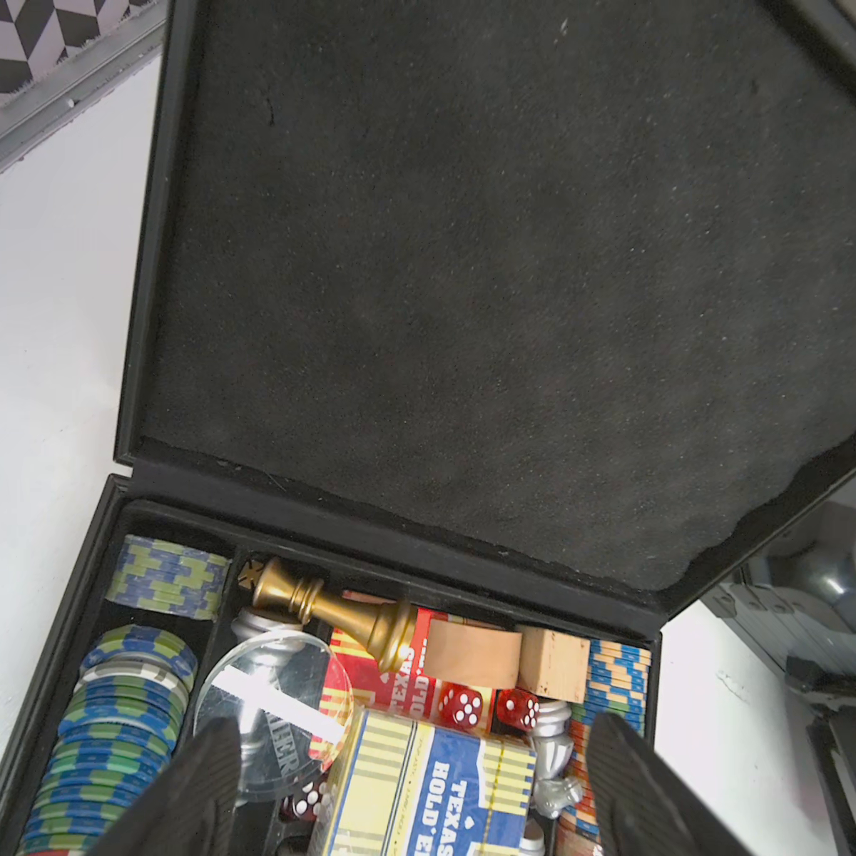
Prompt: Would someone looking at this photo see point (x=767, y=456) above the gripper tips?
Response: Yes.

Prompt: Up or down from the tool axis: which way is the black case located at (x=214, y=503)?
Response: Down.

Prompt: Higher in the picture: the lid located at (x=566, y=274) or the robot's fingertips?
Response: The lid located at (x=566, y=274).

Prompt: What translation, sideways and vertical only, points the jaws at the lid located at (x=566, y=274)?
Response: Right: 2.7 in, up: 2.4 in.

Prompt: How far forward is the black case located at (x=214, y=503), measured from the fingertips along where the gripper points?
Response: 4.4 in.

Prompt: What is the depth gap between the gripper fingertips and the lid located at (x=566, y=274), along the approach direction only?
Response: 4.2 in.

